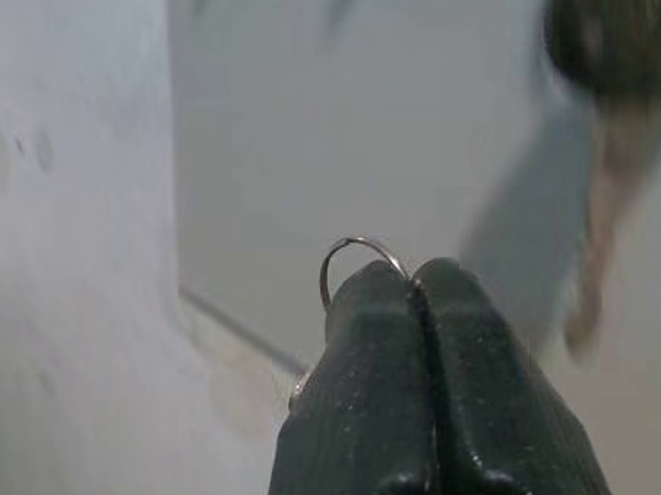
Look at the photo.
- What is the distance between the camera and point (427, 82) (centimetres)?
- It's about 13.9 cm away.
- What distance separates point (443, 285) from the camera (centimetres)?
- Its depth is about 8.9 cm.
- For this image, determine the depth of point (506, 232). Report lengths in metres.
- Maybe 0.132 m.
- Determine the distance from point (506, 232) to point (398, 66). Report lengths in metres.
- roughly 0.049 m
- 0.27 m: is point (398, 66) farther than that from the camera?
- no
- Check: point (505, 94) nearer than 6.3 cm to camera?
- no
